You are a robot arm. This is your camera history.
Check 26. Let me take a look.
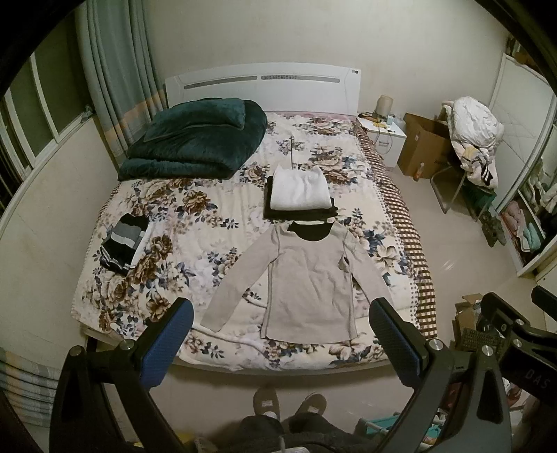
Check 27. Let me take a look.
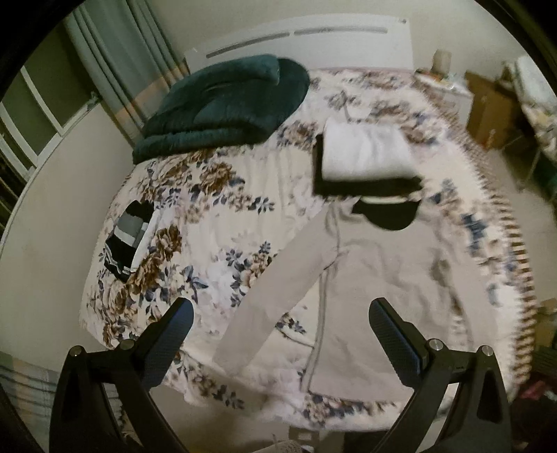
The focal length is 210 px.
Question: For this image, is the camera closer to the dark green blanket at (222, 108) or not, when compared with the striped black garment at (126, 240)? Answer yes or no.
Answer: No.

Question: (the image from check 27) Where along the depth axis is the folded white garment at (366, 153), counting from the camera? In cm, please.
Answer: 51.6 cm, roughly.

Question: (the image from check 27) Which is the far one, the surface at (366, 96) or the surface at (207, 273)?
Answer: I'd go with the surface at (366, 96).

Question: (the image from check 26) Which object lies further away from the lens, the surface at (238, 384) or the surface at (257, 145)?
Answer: The surface at (257, 145) is farther.

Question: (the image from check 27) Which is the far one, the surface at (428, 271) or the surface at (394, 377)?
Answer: Looks like the surface at (428, 271).

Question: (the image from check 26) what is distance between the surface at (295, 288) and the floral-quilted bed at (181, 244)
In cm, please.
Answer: approx 51.6 cm

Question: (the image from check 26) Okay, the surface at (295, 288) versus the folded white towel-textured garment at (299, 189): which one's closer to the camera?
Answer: The nearer one is the surface at (295, 288).

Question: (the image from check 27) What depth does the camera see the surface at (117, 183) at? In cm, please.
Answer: The camera is 104.8 cm from the surface at (117, 183).

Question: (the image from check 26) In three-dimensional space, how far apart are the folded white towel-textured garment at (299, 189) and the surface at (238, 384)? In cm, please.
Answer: 102.8 cm

